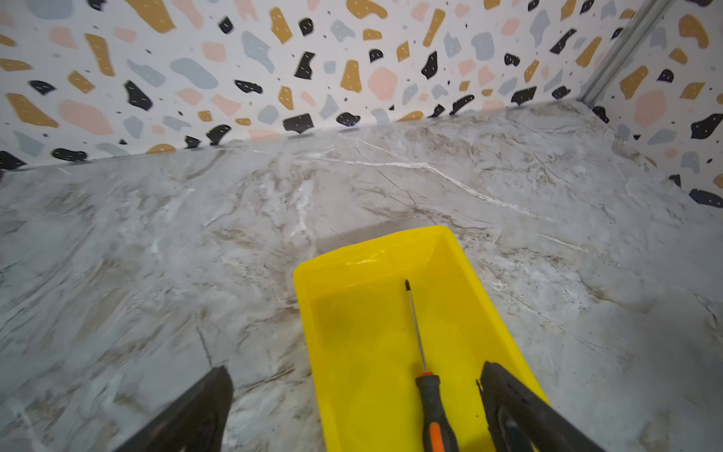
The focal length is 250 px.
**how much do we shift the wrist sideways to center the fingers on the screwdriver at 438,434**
Lining my fingers up with the screwdriver at 438,434 takes a sideways move of 7.4 centimetres to the right.

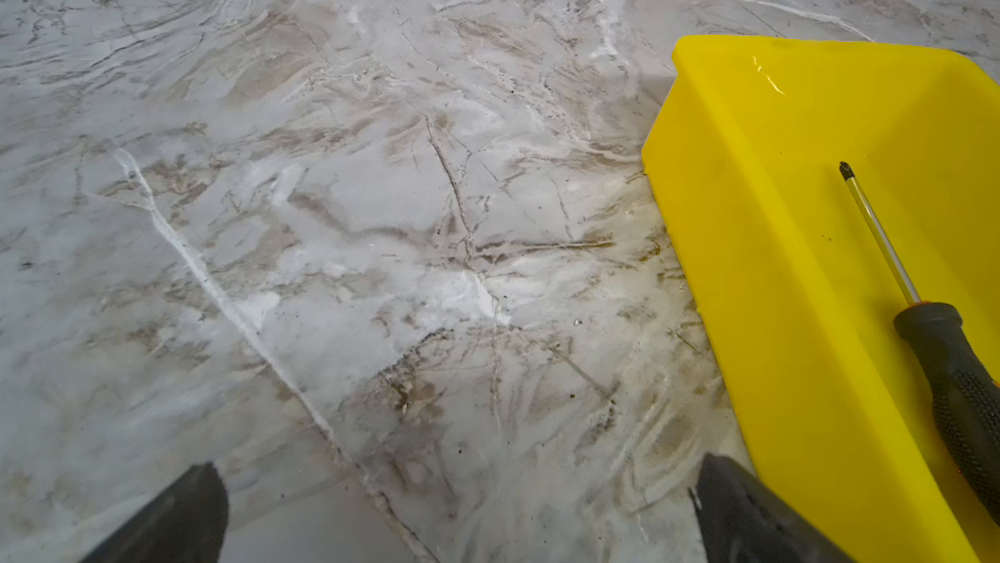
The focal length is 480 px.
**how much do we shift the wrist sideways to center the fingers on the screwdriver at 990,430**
Lining my fingers up with the screwdriver at 990,430 takes a sideways move of 21.6 centimetres to the right.

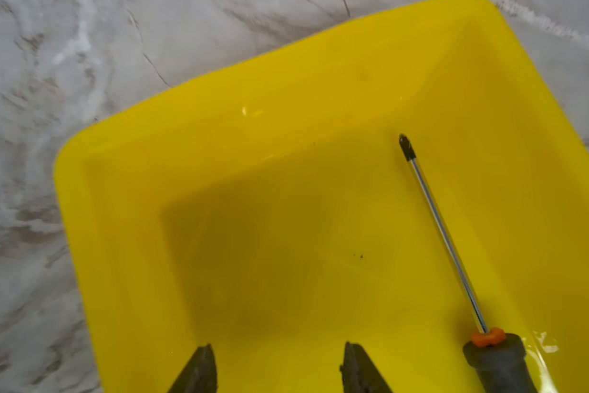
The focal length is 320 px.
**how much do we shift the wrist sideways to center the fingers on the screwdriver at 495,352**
Lining my fingers up with the screwdriver at 495,352 takes a sideways move of 10.0 centimetres to the right.

